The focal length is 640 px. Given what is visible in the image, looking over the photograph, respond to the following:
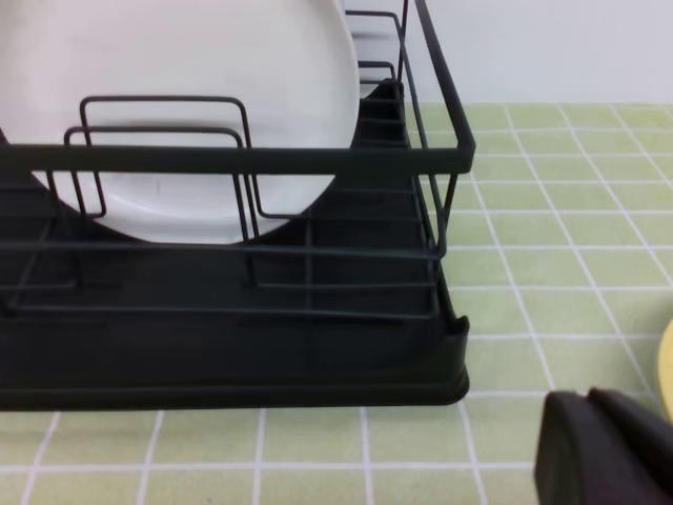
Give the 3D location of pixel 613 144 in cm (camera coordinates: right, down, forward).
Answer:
(23.2, -10.2, 52.0)

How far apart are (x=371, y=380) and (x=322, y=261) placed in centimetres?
9.1

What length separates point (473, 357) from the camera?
0.340 metres

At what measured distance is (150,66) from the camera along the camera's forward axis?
1.097 feet

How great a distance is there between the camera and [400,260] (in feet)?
1.251

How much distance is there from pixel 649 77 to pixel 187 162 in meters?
0.470

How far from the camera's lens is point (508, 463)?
293 millimetres

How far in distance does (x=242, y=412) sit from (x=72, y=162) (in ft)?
0.444

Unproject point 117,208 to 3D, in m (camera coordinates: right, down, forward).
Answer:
(-0.121, -0.036, 0.373)

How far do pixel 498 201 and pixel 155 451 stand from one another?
288 mm

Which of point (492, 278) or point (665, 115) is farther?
point (665, 115)

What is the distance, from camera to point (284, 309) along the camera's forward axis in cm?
33.3

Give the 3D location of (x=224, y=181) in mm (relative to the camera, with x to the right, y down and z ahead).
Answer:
(-59, -53, 377)

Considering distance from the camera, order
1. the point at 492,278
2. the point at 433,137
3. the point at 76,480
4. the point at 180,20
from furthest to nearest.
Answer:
1. the point at 433,137
2. the point at 492,278
3. the point at 180,20
4. the point at 76,480

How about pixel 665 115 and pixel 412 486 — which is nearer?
pixel 412 486

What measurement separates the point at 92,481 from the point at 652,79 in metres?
0.542

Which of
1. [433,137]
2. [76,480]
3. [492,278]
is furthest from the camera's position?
[433,137]

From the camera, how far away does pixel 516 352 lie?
1.129ft

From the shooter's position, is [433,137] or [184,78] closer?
[184,78]

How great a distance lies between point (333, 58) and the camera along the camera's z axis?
1.130 feet

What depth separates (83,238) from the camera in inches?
14.74

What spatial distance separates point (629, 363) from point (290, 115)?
0.745 ft

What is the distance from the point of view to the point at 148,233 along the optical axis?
14.81 inches
